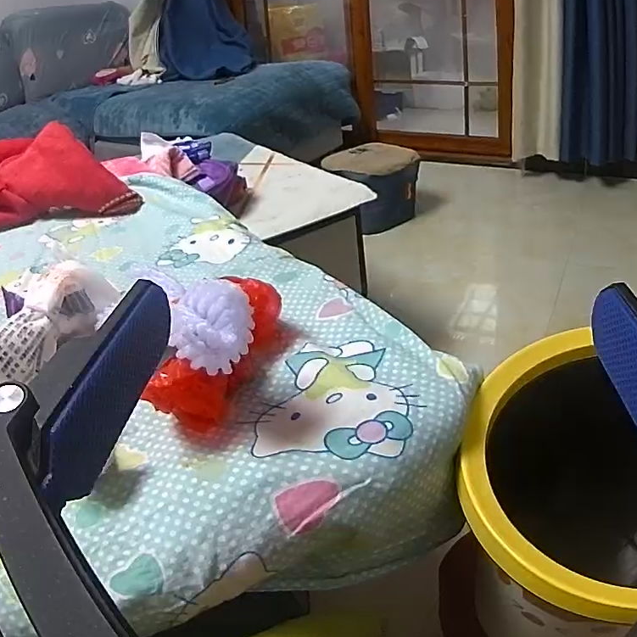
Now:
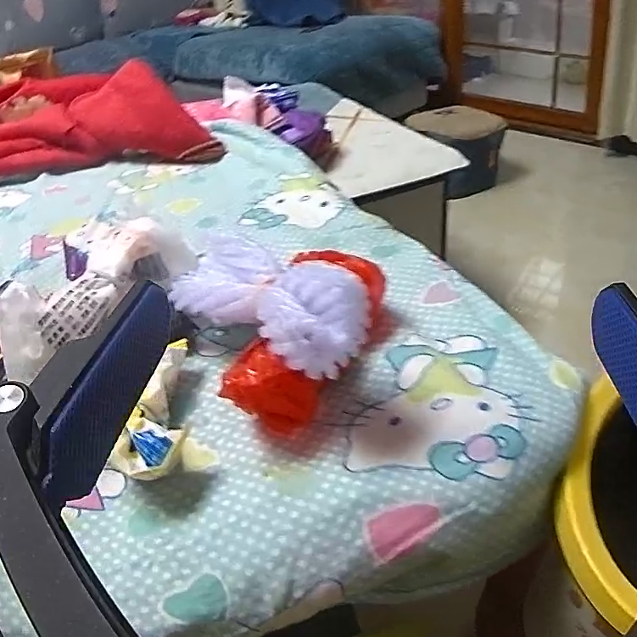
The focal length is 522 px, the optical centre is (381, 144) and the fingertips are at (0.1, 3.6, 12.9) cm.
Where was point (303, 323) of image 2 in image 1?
[197, 327]
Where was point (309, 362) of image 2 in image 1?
[206, 361]
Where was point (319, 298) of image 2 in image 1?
[211, 308]
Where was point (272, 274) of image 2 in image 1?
[178, 295]
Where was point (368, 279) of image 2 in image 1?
[263, 296]
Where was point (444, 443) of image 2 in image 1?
[337, 429]
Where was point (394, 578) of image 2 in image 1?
[311, 553]
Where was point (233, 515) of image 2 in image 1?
[161, 501]
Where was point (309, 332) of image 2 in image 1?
[202, 334]
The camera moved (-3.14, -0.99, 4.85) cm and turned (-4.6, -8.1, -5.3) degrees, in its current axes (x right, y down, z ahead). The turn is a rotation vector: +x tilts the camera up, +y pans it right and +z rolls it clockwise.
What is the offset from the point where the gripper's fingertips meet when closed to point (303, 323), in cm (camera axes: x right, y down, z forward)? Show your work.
Match in image 1: (197, 327)
Lens distortion: too large to triangulate
Depth ~ 21.4 cm
Right of the camera ~ -3.4 cm
Down from the camera ~ 7.7 cm
Offset = (right, down, depth) - fingertips = (-3.4, 7.7, 21.4) - (0.1, 3.6, 12.9) = (-3.5, 4.1, 8.5) cm
If I closed now, would that point be between the fingertips? no
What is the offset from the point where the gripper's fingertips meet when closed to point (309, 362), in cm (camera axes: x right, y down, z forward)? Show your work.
Match in image 1: (206, 361)
Lens distortion: too large to triangulate
Depth ~ 20.8 cm
Right of the camera ~ -3.1 cm
Down from the camera ~ 9.3 cm
Offset = (right, down, depth) - fingertips = (-3.1, 9.3, 20.8) - (0.1, 3.6, 12.9) = (-3.2, 5.7, 7.9) cm
If I closed now, would that point be between the fingertips? no
